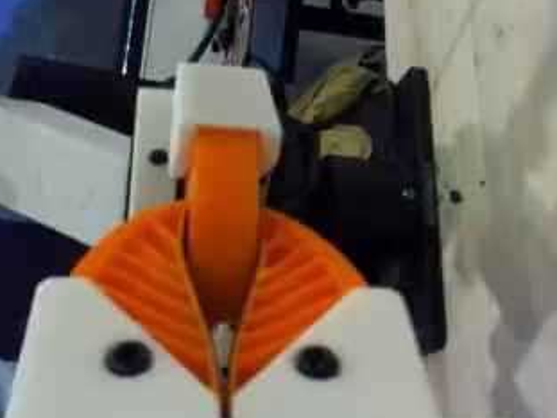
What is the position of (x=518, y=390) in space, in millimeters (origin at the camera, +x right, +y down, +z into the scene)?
(115, 88, 337)

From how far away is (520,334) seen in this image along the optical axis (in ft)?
1.12

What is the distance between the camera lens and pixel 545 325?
1.060ft

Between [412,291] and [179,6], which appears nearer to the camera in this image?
[412,291]

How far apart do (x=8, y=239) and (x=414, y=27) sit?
1.70m

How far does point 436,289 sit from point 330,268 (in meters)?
0.27

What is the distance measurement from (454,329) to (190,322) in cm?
27.9

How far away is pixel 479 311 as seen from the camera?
0.38 meters

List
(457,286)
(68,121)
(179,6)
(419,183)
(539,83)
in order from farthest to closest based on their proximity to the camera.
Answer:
(179,6)
(419,183)
(457,286)
(539,83)
(68,121)

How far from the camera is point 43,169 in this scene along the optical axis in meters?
0.30

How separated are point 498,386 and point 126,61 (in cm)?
227.6

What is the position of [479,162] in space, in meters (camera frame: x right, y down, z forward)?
(0.115, -0.028, 0.395)

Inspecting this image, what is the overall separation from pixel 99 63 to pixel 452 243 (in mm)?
2214

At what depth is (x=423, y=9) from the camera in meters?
0.49

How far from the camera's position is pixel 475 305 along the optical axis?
15.13 inches

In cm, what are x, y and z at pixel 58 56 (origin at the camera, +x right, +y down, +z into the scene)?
(-83.3, -57.6, 238.3)

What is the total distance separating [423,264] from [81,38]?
2269mm

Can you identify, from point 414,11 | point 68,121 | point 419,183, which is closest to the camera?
point 68,121

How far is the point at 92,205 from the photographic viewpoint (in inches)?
11.87

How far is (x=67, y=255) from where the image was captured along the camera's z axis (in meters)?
1.94

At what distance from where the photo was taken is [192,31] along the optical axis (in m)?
2.49

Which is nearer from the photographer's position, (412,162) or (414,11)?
(412,162)
